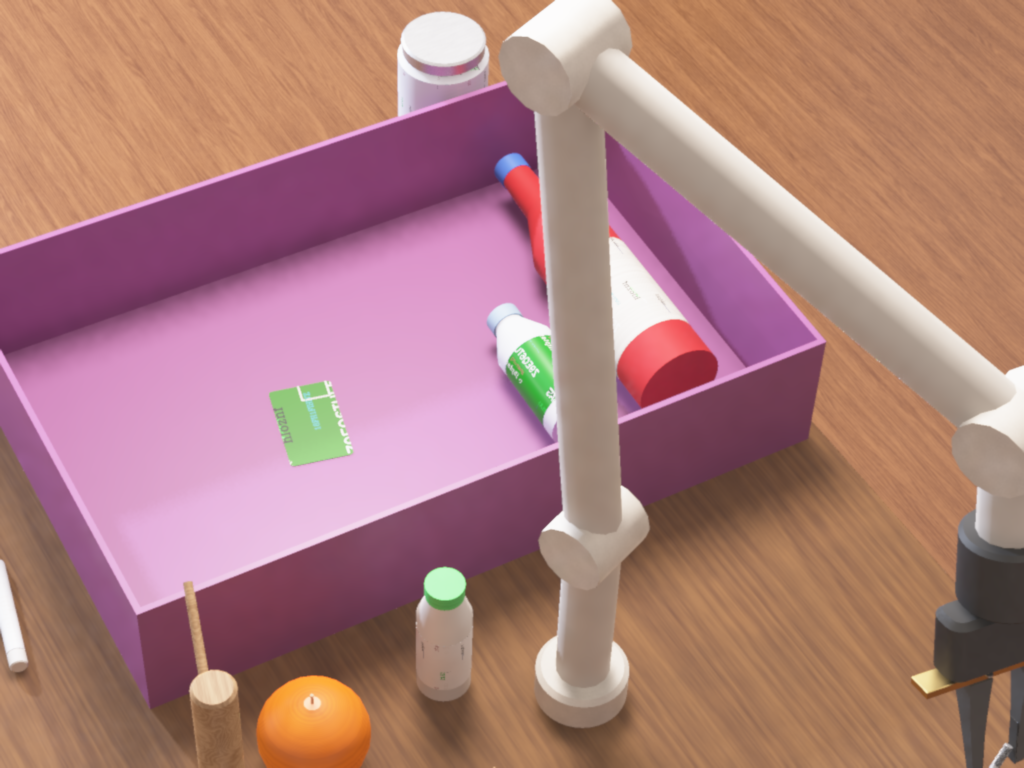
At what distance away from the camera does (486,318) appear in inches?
83.09

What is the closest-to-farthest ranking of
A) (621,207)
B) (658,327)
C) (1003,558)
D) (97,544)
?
1. (1003,558)
2. (97,544)
3. (658,327)
4. (621,207)

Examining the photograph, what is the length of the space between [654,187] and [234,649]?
585 millimetres

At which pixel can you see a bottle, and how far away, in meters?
(444, 637), 1.778 meters

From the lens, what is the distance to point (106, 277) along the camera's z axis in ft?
6.762

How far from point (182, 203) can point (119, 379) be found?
0.524 feet

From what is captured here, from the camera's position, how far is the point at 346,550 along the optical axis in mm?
1811

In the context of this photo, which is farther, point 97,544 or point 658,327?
point 658,327

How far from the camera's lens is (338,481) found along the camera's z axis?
198.0 cm

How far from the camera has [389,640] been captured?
1.877 m

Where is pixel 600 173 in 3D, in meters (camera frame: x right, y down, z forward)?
(0.054, -0.129, 1.466)

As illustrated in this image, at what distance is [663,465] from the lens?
1.948 meters

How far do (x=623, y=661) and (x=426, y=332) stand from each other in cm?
40.5

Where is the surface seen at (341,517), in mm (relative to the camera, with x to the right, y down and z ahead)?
(-139, 109, 1954)

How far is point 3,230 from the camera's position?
3261mm

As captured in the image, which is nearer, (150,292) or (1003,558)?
(1003,558)

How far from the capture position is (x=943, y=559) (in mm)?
2927

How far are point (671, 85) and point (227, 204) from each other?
5.044ft
